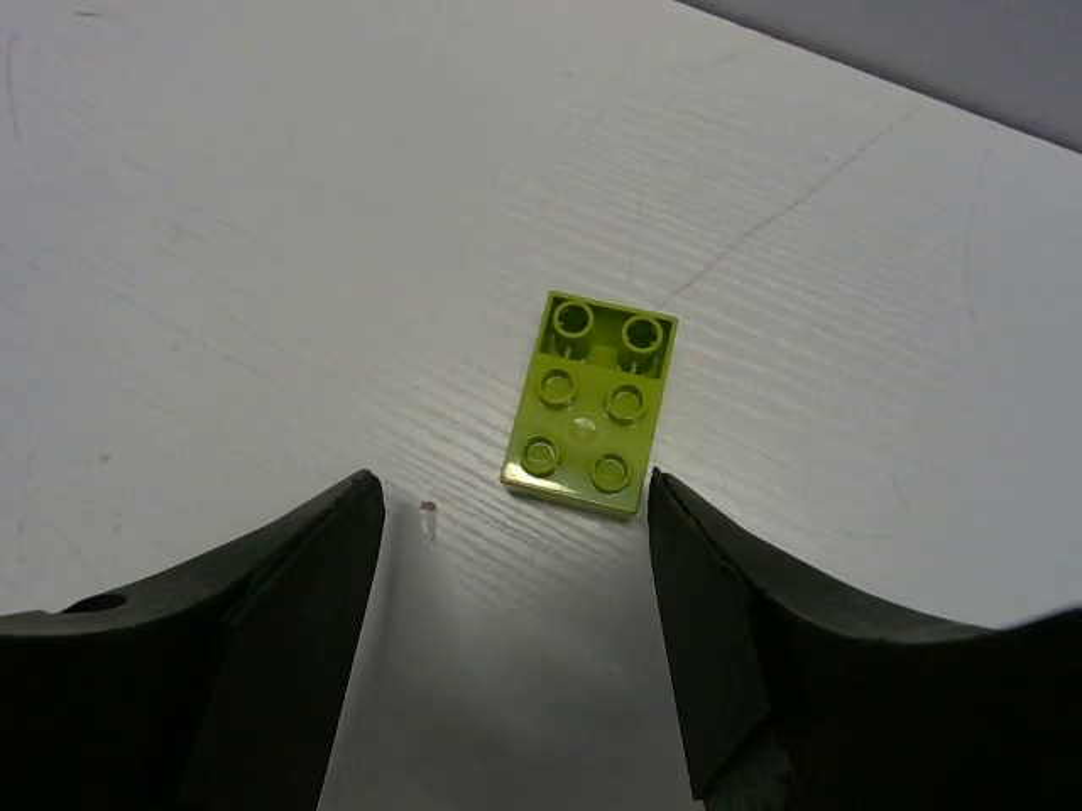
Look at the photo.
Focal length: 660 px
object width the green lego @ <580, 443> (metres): 0.031
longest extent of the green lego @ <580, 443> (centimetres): 4.8
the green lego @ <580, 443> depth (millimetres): 151
